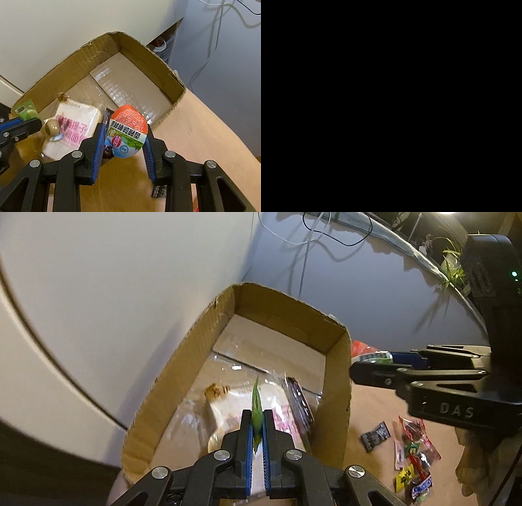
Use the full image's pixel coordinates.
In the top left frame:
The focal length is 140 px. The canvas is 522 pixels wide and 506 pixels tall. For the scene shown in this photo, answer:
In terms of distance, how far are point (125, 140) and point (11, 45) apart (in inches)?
8.53

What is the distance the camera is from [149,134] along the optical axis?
10.5cm

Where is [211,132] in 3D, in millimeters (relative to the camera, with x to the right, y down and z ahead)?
(141, 48, 215)

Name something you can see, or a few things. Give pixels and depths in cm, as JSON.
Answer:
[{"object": "pink-and-white wrapped sandwich", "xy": [75, 128], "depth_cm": 19.0}, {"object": "tan tabletop", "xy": [200, 130], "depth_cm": 21.8}]

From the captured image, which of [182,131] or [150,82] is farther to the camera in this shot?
[150,82]

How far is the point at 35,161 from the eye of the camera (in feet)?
0.21

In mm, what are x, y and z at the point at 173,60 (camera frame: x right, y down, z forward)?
(259, -269, 792)

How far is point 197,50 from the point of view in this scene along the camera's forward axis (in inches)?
23.22

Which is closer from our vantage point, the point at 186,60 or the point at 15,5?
the point at 15,5

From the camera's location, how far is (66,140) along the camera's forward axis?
7.38 inches

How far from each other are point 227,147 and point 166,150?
0.19 metres

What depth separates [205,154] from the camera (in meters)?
0.20

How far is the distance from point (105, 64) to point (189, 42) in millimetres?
519

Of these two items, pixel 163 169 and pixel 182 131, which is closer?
pixel 163 169

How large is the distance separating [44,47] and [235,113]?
0.88 m

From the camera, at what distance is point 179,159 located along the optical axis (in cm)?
7.7

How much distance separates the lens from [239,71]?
463mm

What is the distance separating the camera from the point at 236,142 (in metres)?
0.20
